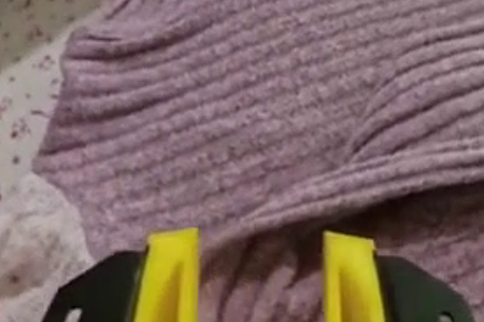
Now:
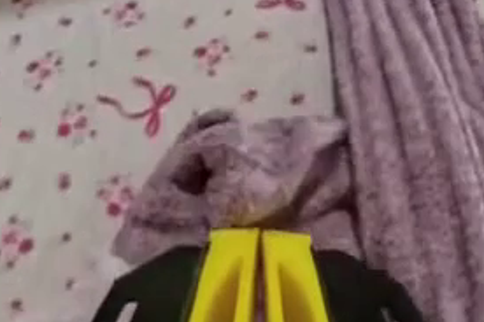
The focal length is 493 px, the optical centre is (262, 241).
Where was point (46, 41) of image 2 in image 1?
[3, 93]
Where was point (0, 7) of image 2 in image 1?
out of view
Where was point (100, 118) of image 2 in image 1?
[33, 122]
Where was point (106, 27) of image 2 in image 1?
[34, 75]
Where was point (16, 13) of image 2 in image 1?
out of view
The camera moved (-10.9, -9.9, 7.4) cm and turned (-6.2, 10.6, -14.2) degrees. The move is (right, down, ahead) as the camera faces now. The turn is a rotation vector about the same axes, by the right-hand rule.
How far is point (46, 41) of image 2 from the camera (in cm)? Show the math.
Match in image 1: (3, 93)
Lens distortion: too large to triangulate
Estimated depth ≈ 18.6 cm
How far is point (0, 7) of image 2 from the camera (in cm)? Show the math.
Match in image 1: out of view, so can't triangulate
Estimated depth ≈ 18.9 cm
